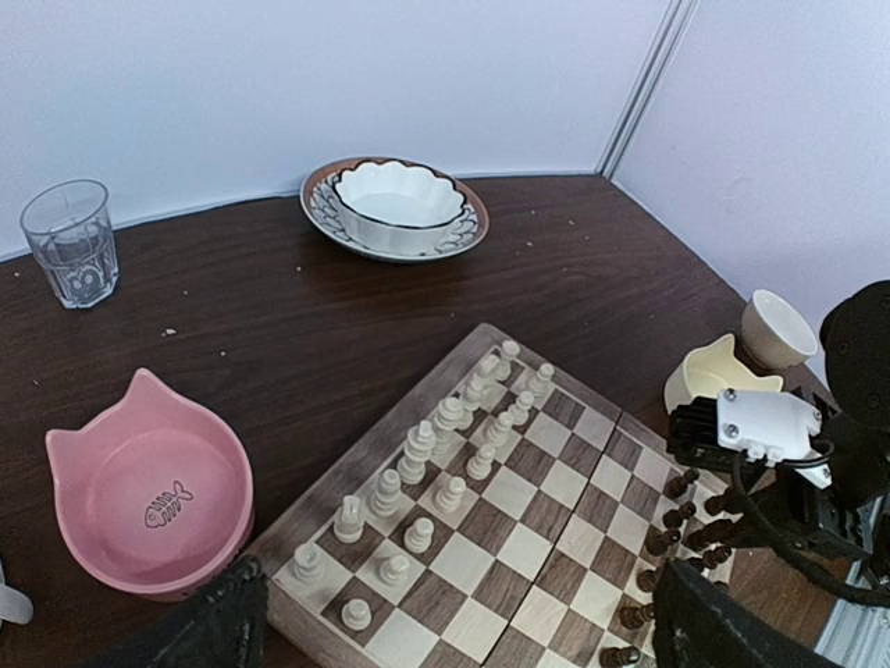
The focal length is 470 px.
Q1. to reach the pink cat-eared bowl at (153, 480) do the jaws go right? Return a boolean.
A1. False

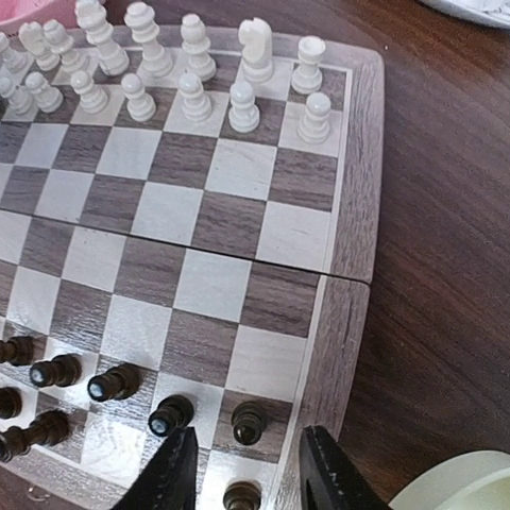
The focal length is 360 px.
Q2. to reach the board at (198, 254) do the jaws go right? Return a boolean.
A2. False

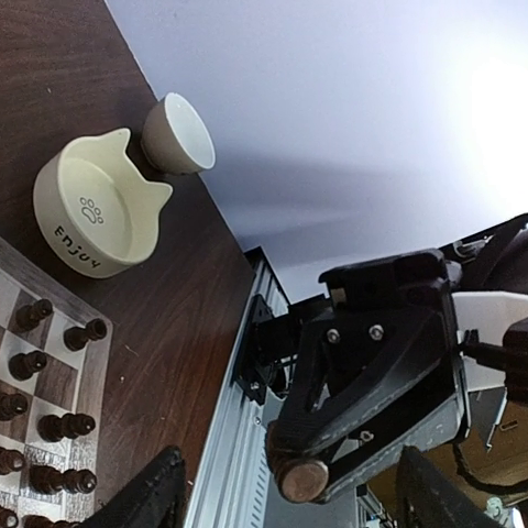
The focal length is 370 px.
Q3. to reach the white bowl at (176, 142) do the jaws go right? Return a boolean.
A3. False

